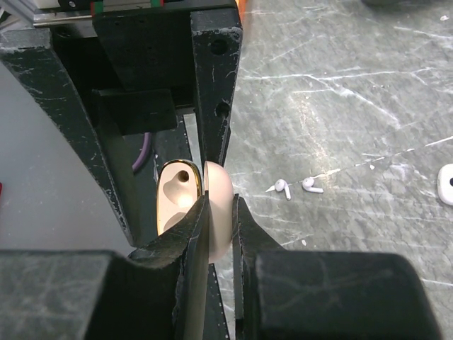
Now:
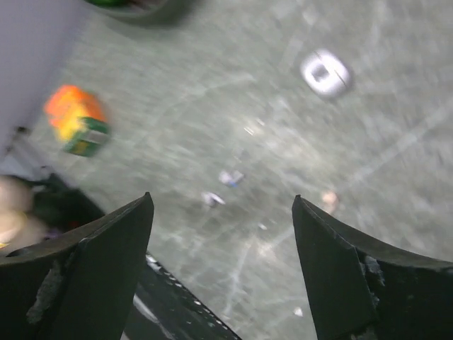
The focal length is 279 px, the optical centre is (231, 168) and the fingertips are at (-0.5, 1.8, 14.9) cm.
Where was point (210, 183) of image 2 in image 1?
[290, 172]
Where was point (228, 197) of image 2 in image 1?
[295, 197]
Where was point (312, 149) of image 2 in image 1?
[392, 224]
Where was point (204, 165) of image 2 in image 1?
[297, 154]
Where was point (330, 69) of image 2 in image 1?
out of view
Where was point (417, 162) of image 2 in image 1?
out of view
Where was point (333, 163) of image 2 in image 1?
[398, 251]
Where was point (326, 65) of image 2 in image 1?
out of view
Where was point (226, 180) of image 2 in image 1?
[306, 184]
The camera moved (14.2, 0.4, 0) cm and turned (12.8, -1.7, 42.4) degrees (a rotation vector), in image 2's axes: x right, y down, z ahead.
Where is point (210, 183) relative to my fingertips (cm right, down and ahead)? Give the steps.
Match in image 1: (290, 172)
Lens distortion: small
With the camera's turn undone = (290, 172) rotated by (-12.8, 1.7, -42.4) degrees = (308, 185)
Shift in x = 308 - 210 = 98 px
Pixels from centre = 308 - 231 = 77 px
Depth = (focal length * move right - pixels from centre * move ahead) / shift = (279 * 14.2 - 77 * 0) / 98 = (3961.8 - 0) / 98 = 3961.8 / 98 = 40.4 cm
Right of the camera = (x - centre x) * depth / focal length = (210 - 231) * 40.4 / 279 = -3.0 cm
Down from the camera = (y - centre y) * depth / focal length = (183 - 168) * 40.4 / 279 = 2.2 cm
From the fingertips = (right, down, depth) - fingertips = (-3.0, 2.2, 40.4) - (-0.5, 1.8, 14.9) = (-2.5, 0.4, 25.5) cm
Would closing now pinch that exact spot? no
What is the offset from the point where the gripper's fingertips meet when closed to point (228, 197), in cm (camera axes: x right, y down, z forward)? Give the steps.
Match in image 1: (295, 197)
Lens distortion: small
With the camera's turn undone = (295, 197) rotated by (-12.8, 1.7, -42.4) degrees = (330, 200)
Shift in x = 330 - 228 = 102 px
Pixels from centre = 330 - 231 = 99 px
Depth = (focal length * move right - pixels from centre * move ahead) / shift = (279 * 14.2 - 99 * 0) / 102 = (3961.8 - 0) / 102 = 3961.8 / 102 = 38.8 cm
Right of the camera = (x - centre x) * depth / focal length = (228 - 231) * 38.8 / 279 = -0.4 cm
Down from the camera = (y - centre y) * depth / focal length = (197 - 168) * 38.8 / 279 = 4.0 cm
From the fingertips = (right, down, depth) - fingertips = (-0.4, 4.0, 38.8) - (-0.5, 1.8, 14.9) = (0.1, 2.2, 23.9) cm
Would closing now pinch that exact spot? no
